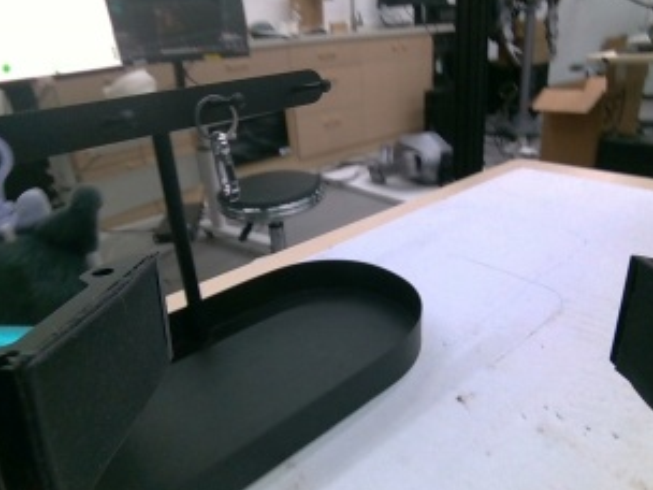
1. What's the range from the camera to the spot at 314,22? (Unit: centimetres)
approximately 306.6 centimetres
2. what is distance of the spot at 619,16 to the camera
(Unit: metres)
approximately 4.274 metres
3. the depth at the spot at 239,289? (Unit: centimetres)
approximately 40.0 centimetres
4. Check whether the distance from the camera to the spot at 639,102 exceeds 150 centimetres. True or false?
true
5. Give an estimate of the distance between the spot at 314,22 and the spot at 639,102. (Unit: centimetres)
approximately 197.4 centimetres
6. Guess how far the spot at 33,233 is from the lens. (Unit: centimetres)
approximately 26.2 centimetres
